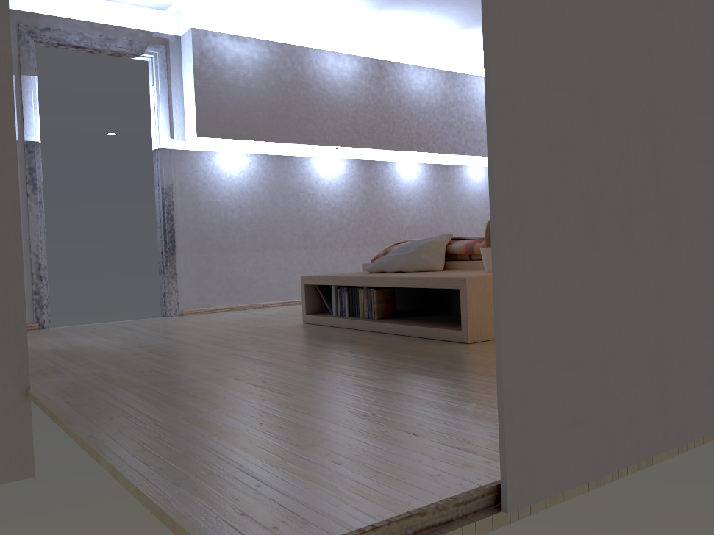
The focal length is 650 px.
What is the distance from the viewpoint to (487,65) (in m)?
1.06

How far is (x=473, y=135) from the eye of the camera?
669 centimetres

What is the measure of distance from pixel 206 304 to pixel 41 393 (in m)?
2.96

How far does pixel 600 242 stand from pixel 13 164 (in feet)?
6.80

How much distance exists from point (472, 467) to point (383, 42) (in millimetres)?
5322

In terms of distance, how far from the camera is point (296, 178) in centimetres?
574

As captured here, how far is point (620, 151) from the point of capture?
127 centimetres

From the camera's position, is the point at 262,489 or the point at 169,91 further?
the point at 169,91

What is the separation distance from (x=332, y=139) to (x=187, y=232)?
151 centimetres

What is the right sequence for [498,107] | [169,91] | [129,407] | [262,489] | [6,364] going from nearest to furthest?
[498,107]
[262,489]
[129,407]
[6,364]
[169,91]

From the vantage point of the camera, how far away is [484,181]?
7.10 m

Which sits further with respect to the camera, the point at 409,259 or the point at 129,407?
the point at 409,259

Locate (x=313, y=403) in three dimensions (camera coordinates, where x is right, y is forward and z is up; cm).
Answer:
(-13, 194, -41)

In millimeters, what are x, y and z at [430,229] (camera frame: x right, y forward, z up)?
(749, 6638, 386)

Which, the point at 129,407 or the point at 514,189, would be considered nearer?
the point at 514,189

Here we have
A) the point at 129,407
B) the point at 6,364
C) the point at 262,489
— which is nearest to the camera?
the point at 262,489

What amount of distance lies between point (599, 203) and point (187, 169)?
14.4 feet

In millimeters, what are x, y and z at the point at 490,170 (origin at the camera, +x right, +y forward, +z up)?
(219, 1071, 160)

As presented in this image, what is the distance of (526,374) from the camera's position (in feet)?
3.63

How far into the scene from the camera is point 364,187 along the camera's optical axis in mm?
6161

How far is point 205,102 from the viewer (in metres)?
5.02

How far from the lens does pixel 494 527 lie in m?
1.08

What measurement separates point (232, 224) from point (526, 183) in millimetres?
4477
